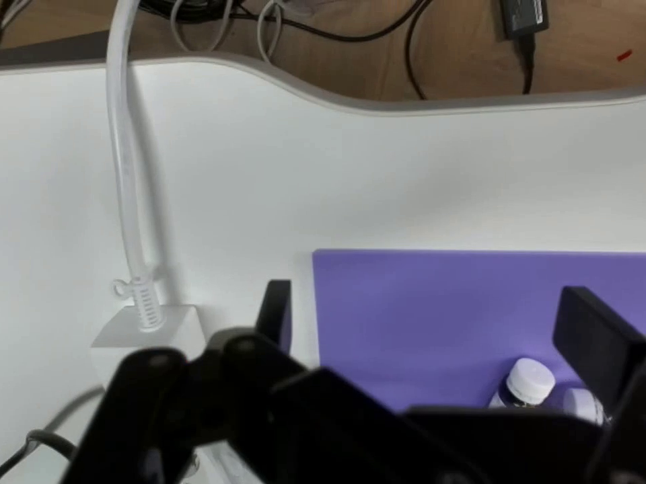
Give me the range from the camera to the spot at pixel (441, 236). I'd say 10.0 in.
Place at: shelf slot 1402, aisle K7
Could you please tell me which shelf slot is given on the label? Shelf slot 1402
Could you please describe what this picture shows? A dark gripper is over a white surface with a purple mat holding two small white-capped bottles, with a clear tube fixed to a white block on the left and cables on a wooden surface at the top.
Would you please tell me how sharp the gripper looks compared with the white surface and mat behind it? The gripper looks dark and somewhat blurry, while the background is clearer.
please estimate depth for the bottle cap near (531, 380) Somewhere near 10.6 in.
